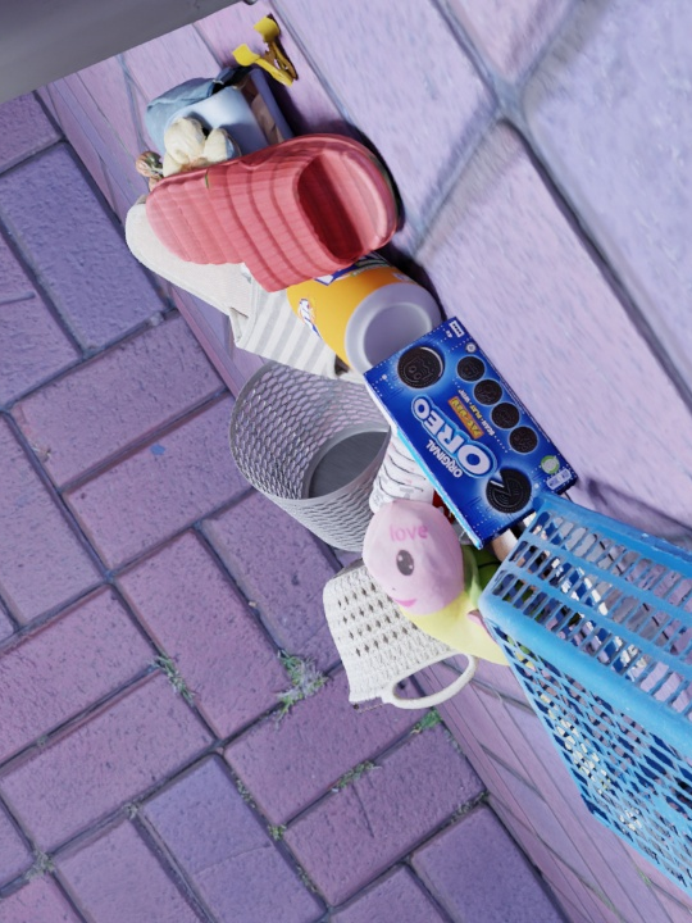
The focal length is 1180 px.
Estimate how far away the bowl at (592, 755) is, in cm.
106.9
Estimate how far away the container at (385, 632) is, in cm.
118.6
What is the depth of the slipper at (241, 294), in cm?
102.6
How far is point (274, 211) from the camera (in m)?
0.830
